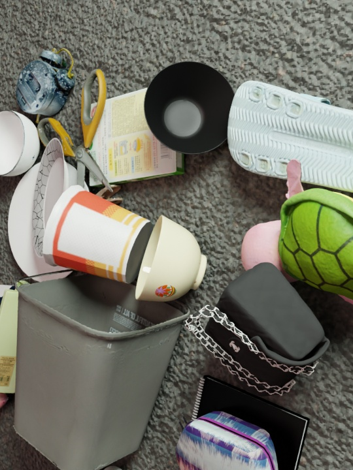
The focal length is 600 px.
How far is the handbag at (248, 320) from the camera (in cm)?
68.1
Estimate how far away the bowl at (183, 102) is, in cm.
80.4
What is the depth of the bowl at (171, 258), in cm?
80.4
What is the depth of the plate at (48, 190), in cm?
94.7
